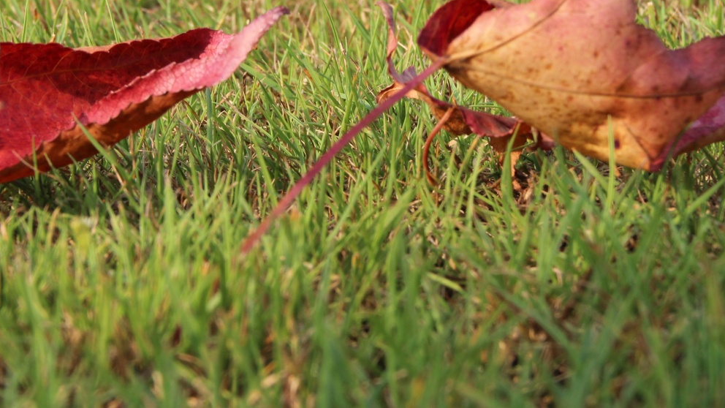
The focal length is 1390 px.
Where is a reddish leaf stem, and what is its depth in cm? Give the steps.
Pixel: (332, 153)
Edges: (241, 244), (444, 59)
Apparent size = √((444 − 241)² + (244 − 59)²) = 275 px
Actual size ≈ 6.0 cm
Distance = focal length × actual size / apparent size = 1390 × 6.0 / 275 = 30.3 cm
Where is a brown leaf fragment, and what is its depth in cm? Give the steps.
Pixel: (587, 61)
Edges: (426, 26), (724, 90)
Apparent size = √((724 − 426)² + (90 − 26)²) = 305 px
Actual size ≈ 6.8 cm
Distance = focal length × actual size / apparent size = 1390 × 6.8 / 305 = 31.0 cm
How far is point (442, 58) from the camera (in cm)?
31.1
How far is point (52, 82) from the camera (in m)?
0.349
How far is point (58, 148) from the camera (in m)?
0.332
